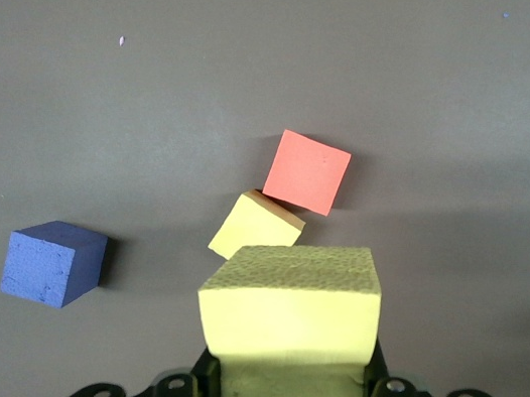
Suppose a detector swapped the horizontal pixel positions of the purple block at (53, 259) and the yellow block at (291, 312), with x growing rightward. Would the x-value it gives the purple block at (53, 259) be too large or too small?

too large

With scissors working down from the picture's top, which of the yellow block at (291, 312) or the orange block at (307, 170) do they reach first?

the orange block

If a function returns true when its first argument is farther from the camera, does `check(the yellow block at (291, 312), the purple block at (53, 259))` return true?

no

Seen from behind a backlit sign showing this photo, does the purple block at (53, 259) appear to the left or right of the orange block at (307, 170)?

right

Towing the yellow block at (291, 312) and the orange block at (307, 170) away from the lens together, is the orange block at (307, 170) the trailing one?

no

